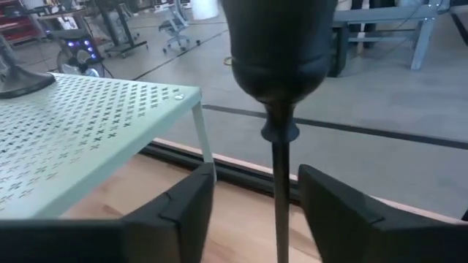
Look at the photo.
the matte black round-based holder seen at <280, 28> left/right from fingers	right 0.3 centimeters
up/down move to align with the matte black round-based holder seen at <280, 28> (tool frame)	up 6.0 centimeters
